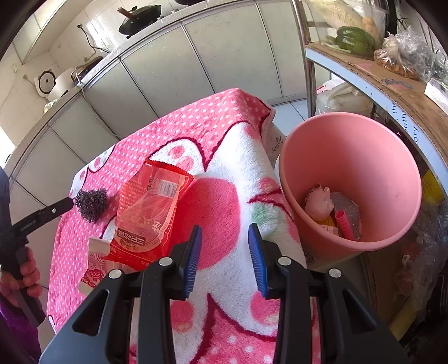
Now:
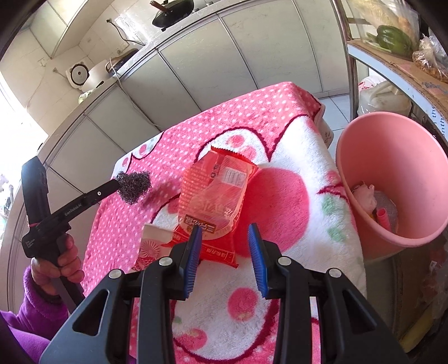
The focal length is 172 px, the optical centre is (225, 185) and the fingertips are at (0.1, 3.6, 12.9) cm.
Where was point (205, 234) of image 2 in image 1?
[137, 246]
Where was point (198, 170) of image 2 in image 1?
[135, 184]
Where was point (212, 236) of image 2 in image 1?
[143, 248]
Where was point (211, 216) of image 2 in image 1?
[141, 228]
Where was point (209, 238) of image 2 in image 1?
[141, 250]
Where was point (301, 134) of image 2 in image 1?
[237, 141]
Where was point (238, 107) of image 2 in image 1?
[183, 117]
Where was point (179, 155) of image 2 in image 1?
[127, 168]
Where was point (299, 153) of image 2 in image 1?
[233, 161]
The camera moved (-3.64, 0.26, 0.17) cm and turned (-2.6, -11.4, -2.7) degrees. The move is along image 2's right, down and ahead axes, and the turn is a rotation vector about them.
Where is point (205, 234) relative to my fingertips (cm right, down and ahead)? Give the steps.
In image 1: (137, 246)
Lens distortion: too large to triangulate
Depth ≈ 15.0 cm
Right of the camera = (x − centre x) × depth / focal length = (205 − 225) × 15.0 / 172 = -1.7 cm
Down from the camera = (y − centre y) × depth / focal length = (234 − 185) × 15.0 / 172 = 4.3 cm
Offset = (right, down, depth) − fingertips = (-1.7, 4.3, 15.0) − (0.1, 3.6, 12.9) = (-1.8, 0.7, 2.1) cm
Between the fingers? no
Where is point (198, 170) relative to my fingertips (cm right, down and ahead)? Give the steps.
In image 1: (135, 184)
Lens distortion: too large to triangulate
Depth ≈ 19.5 cm
Right of the camera = (x − centre x) × depth / focal length = (198 − 225) × 19.5 / 172 = -3.1 cm
Down from the camera = (y − centre y) × depth / focal length = (170 − 185) × 19.5 / 172 = -1.7 cm
Offset = (right, down, depth) − fingertips = (-3.1, -1.7, 19.5) − (0.1, 3.6, 12.9) = (-3.2, -5.3, 6.6) cm
Between the fingers? no
